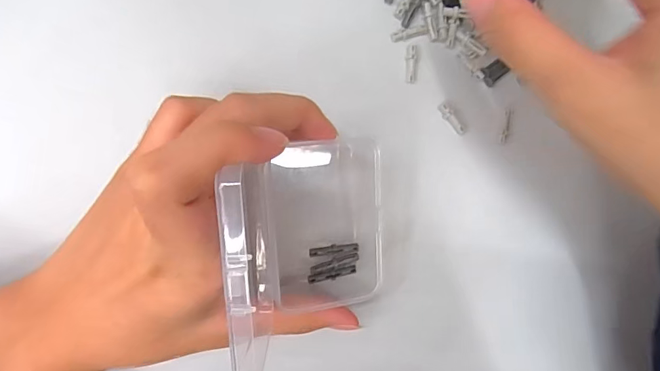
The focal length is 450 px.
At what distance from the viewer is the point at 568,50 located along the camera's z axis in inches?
6.06

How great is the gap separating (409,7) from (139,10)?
131 millimetres

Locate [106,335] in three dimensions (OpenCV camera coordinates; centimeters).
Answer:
(-8.3, 5.6, 17.2)

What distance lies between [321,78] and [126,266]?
0.13 meters

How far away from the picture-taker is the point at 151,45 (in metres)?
0.22

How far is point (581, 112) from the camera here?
151mm

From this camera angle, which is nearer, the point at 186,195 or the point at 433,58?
the point at 186,195

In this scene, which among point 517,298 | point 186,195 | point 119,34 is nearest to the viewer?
point 186,195

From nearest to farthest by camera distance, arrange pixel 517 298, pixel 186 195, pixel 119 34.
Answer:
1. pixel 186 195
2. pixel 119 34
3. pixel 517 298

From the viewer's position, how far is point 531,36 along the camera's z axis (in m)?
0.16

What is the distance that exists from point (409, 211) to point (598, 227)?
104 mm

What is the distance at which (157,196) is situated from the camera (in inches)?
4.94

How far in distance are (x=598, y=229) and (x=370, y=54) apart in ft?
0.51

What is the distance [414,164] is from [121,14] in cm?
15.8

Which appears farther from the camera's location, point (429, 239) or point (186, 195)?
point (429, 239)

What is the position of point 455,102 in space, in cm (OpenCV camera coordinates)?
(6.6, -4.4, 23.6)

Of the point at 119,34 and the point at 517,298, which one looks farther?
the point at 517,298

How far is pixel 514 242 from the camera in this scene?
9.51 inches

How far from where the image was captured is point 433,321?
0.776 ft

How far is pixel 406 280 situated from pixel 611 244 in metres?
0.11

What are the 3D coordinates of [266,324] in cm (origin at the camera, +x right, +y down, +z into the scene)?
(-2.6, 5.8, 18.9)

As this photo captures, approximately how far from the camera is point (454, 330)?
0.781 ft

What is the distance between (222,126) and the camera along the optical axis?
0.430 ft
